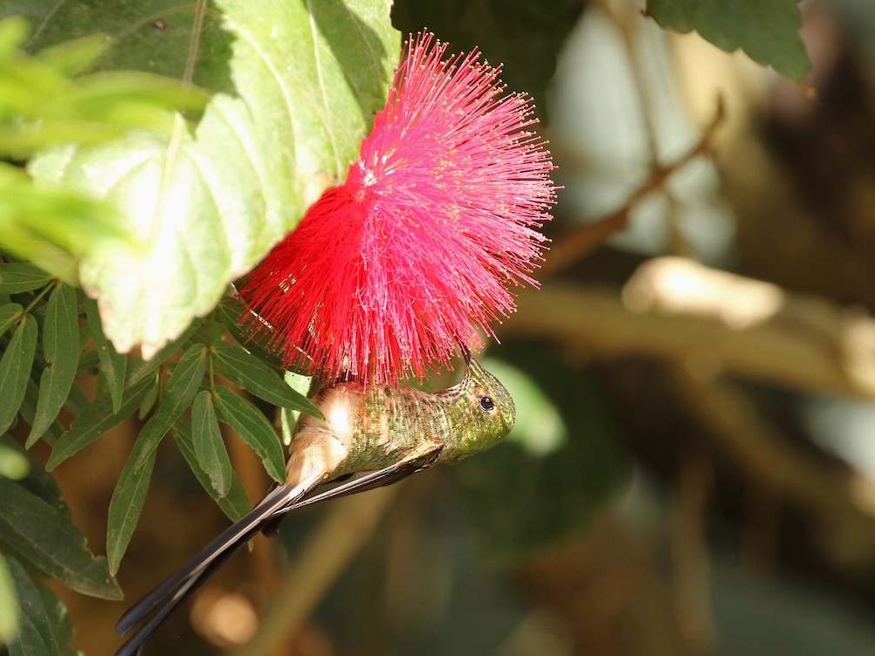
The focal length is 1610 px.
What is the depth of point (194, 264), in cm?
35.4
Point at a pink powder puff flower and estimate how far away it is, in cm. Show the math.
Position in the image: (412, 228)
Endpoints: (312, 369), (513, 93)
Span in pixels = sqrt((513 - 312)^2 + (369 - 93)^2) = 341 px
Actual span: about 9.0 cm
Distance = focal length * actual span / span in pixels = 1610 * 9.0 / 341 = 42.5 cm
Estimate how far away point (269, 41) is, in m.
0.383
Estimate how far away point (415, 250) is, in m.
0.421
